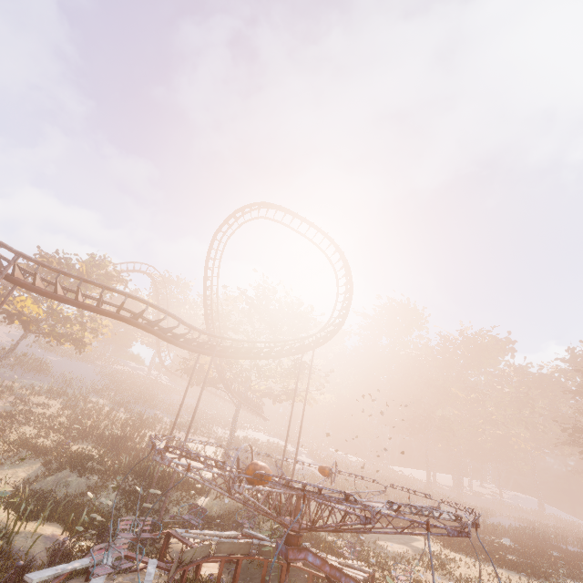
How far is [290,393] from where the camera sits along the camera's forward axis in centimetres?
3180

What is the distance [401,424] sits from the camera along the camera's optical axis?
205 ft

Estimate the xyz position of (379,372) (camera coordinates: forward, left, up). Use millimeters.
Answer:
(68125, -20544, -18841)

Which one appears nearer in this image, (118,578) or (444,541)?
(118,578)

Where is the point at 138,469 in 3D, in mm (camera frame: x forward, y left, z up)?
(18781, 9890, -11474)

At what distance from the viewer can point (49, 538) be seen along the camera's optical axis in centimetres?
1092

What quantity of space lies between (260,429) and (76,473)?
46.0 meters

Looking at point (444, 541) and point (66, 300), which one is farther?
point (444, 541)

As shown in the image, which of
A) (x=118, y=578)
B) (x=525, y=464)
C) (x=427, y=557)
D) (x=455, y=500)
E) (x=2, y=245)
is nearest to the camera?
(x=118, y=578)

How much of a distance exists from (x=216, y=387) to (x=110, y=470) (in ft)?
47.3

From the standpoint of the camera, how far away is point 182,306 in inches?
2862

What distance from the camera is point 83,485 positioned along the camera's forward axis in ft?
53.7

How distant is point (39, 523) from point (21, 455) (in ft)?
31.0

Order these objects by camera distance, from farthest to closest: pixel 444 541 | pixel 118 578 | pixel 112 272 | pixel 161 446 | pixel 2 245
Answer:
pixel 112 272 > pixel 161 446 > pixel 444 541 > pixel 2 245 > pixel 118 578

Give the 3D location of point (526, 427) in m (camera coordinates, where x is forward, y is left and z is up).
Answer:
(54.44, -43.98, -25.43)

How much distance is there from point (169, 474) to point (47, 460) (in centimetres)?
722

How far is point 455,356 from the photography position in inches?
2633

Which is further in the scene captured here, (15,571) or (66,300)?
(66,300)

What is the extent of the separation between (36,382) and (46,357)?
15.3 meters

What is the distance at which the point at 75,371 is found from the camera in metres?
45.4

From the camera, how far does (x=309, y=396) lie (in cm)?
3347

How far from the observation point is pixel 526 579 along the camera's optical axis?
15.7 meters

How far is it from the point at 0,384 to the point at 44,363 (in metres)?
13.5
